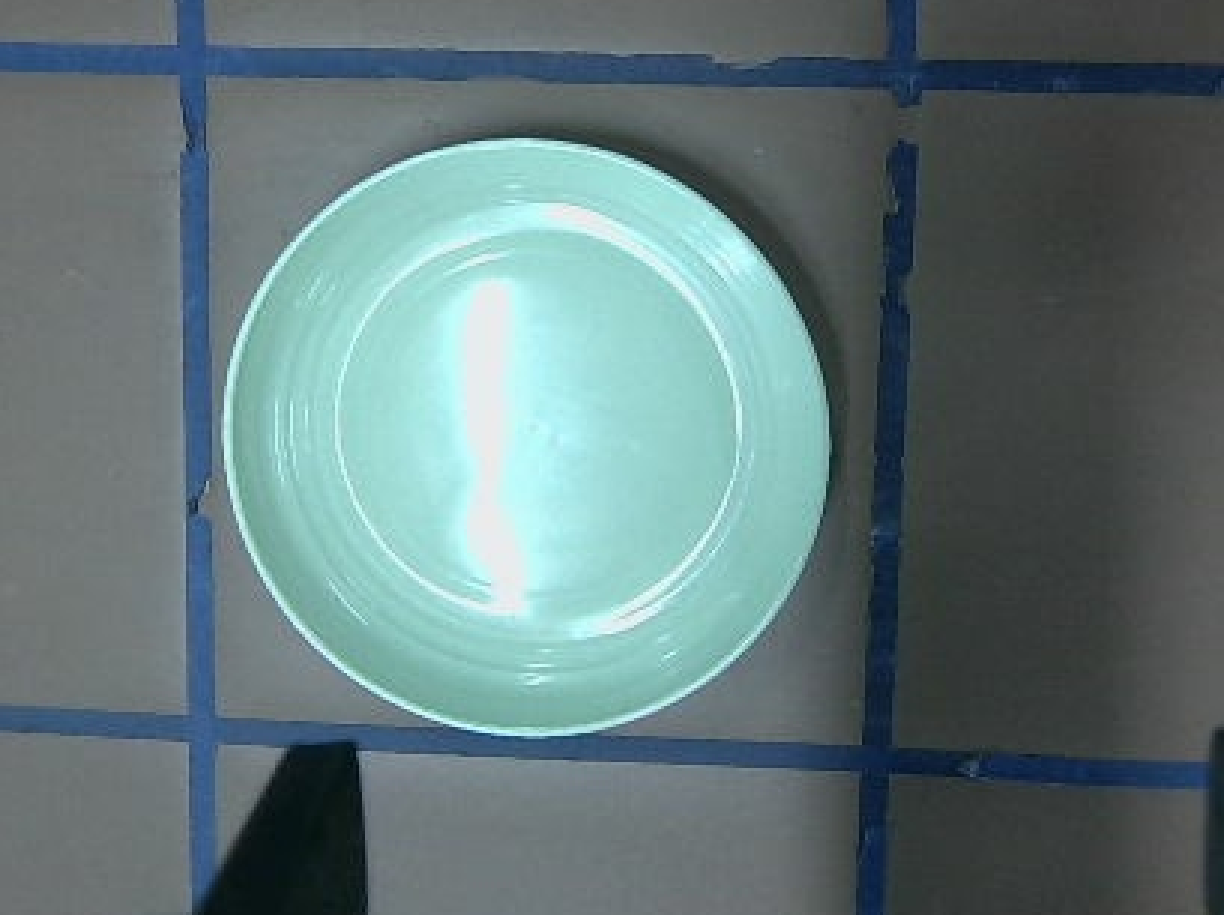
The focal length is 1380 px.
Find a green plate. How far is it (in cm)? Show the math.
Pixel: (528, 435)
Opposite edges: (222, 436), (830, 436)
Size in pixels = 830 - 222 = 608 px
True size: about 20.3 cm
Distance = focal length * true size / size in pixels = 1380 * 20.3 / 608 = 46.1 cm
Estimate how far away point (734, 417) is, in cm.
47.2
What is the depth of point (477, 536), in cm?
48.3
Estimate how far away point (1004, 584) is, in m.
0.481
